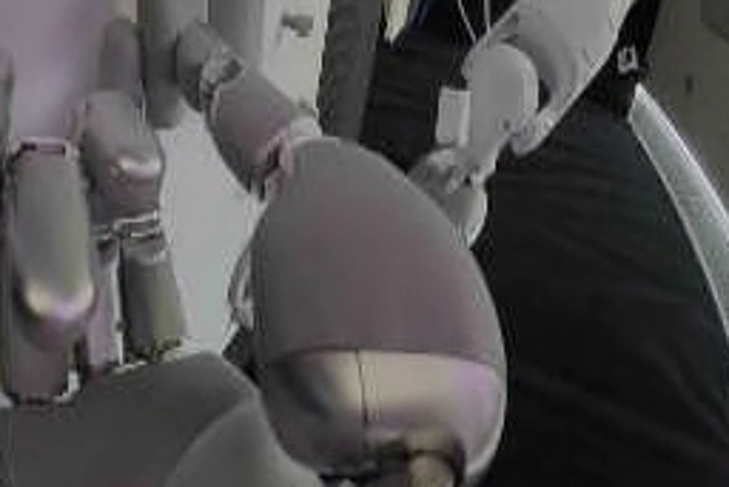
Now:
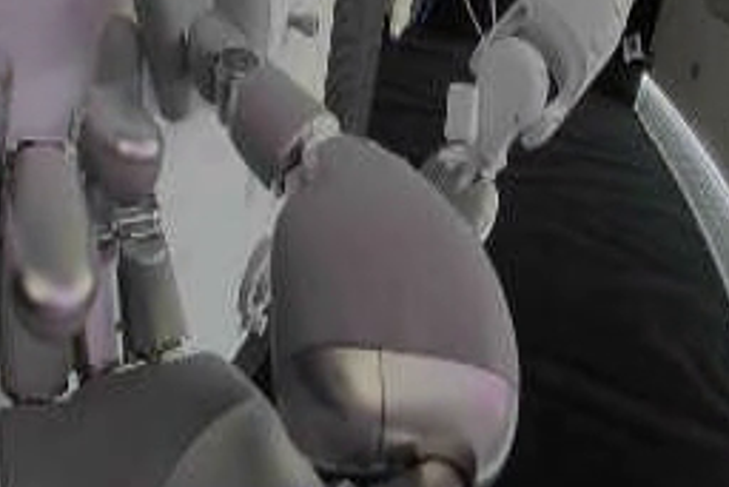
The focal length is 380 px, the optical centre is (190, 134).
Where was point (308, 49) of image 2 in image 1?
[302, 50]
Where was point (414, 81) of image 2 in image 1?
[410, 83]
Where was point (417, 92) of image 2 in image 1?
[412, 94]
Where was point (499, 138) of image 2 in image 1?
[489, 143]
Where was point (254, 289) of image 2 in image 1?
[243, 286]
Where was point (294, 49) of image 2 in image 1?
[288, 49]
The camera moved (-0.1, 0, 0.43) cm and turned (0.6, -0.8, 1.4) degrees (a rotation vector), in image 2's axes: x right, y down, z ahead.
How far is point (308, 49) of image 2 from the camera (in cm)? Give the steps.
In image 1: (302, 50)
Lens distortion: too large to triangulate
Depth: about 30.4 cm
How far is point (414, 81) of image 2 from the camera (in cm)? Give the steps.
In image 1: (410, 83)
Lens distortion: too large to triangulate
Depth: about 174.0 cm
